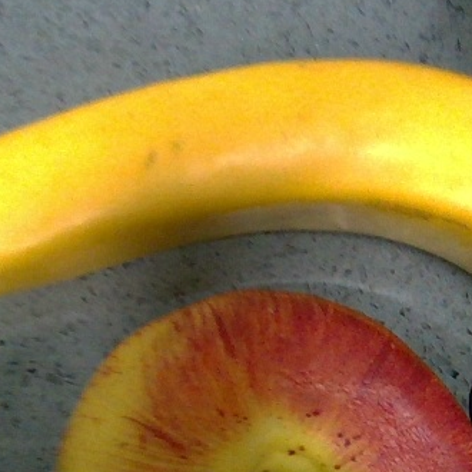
A point further along the ray from the apple past the long curved yellow banana lies on which side of the long curved yellow banana, left or right?
Right
If the image is split into two equal columns numbered 0 and 1 from the left, which holds the long curved yellow banana, column 0 or column 1?
Column 1
In top-left-origin pixel coordinates, would checking whether the y of the long curved yellow banana exceeds the y of the apple return true?
No
